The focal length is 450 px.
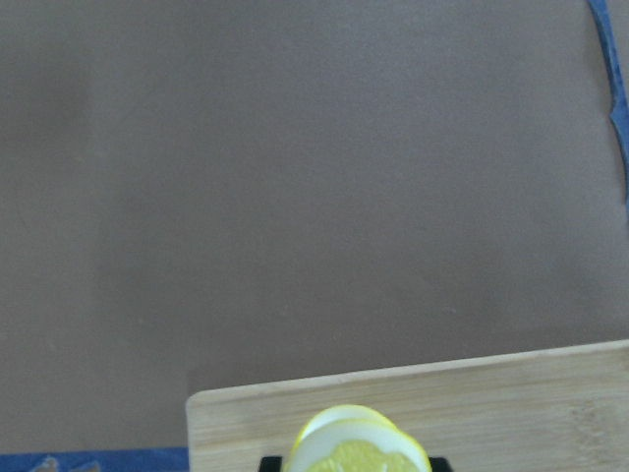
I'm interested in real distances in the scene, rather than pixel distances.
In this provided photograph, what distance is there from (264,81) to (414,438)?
0.179m

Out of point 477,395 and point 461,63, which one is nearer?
point 477,395

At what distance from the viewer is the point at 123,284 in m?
0.216

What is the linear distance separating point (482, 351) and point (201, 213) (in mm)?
144

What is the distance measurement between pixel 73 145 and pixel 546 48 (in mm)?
243

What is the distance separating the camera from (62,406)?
0.207 m

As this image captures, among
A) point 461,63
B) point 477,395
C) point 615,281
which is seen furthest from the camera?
point 461,63

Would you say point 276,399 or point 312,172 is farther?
point 312,172

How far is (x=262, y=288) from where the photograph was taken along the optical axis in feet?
0.694

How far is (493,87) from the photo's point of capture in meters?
0.224

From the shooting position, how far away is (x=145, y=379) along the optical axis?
207 millimetres

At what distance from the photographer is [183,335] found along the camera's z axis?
0.687 ft

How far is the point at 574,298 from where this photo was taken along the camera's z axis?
20.2 cm

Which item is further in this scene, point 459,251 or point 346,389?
point 459,251

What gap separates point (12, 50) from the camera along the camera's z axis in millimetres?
243

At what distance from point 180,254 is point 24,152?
0.100 metres

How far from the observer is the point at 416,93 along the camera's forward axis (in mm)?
226

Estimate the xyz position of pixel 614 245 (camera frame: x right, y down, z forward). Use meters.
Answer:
(0.136, 0.005, 0.205)

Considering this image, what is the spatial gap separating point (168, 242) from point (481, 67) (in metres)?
0.176

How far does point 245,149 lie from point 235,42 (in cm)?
6.0

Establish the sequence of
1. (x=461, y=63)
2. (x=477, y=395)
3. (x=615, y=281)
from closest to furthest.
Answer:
(x=477, y=395) → (x=615, y=281) → (x=461, y=63)

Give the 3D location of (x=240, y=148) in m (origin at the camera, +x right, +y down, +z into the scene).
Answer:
(-0.037, -0.042, 0.225)

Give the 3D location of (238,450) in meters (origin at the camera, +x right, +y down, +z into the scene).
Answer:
(-0.031, 0.087, 0.182)
